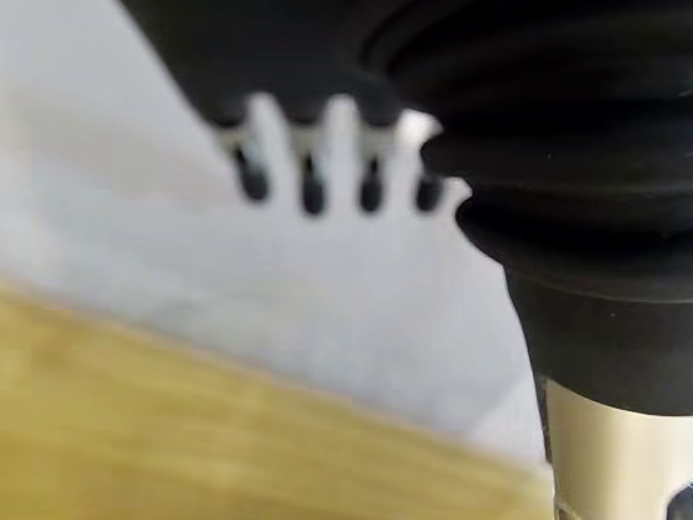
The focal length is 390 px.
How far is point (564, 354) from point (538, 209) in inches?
1.39

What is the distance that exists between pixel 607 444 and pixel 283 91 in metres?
0.112

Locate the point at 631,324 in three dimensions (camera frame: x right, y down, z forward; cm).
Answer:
(5.3, 1.2, 7.0)

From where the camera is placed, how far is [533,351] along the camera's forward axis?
9.2 centimetres

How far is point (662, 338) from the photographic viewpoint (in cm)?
6.9

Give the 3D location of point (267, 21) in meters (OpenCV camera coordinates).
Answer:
(-0.015, -0.045, 0.076)

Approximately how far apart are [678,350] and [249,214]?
208mm

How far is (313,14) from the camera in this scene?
0.071 m

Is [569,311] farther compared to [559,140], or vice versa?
[569,311]

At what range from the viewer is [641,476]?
0.279 feet

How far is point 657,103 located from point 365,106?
0.230 ft

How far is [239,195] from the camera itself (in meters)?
0.232

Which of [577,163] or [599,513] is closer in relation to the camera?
[577,163]

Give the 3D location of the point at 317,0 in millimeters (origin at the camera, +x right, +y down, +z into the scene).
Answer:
(-5, -44, 68)

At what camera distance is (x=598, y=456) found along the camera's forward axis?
0.291 feet

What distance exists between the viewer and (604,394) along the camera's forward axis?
3.17 inches

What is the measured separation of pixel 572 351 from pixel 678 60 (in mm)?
56

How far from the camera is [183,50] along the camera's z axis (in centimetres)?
8.7

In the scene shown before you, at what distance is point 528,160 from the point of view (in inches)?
2.36

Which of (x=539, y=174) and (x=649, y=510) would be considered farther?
(x=649, y=510)

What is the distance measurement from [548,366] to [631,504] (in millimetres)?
40
